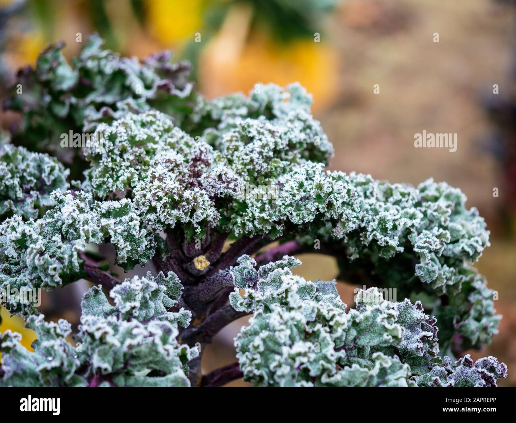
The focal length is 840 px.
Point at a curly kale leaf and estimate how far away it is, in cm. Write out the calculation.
Location: (335, 334)
Edges: (232, 303), (504, 375)
Span in the image = √((504 − 232)² + (375 − 303)²) = 281 px
Physical span ≈ 18.0 cm
Depth = focal length × physical span / span in the image = 840 × 18.0 / 281 = 53.8 cm
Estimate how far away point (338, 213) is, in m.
0.566
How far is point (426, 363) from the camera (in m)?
0.552
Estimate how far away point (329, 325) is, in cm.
53.4
